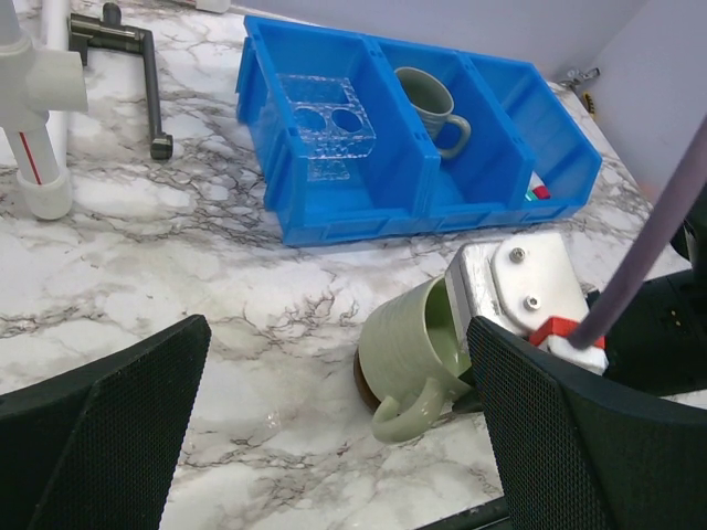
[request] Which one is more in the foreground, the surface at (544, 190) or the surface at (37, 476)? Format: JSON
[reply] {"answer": "surface at (37, 476)"}
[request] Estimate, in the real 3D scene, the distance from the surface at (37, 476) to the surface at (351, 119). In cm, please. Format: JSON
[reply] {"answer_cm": 46.3}
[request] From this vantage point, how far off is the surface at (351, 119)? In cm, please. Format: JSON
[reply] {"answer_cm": 48.4}
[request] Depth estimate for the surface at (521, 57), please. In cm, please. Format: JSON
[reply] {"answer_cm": 89.4}
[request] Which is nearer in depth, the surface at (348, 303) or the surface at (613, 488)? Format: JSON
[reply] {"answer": "surface at (613, 488)"}
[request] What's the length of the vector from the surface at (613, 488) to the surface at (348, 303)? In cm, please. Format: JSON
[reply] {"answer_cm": 39.5}
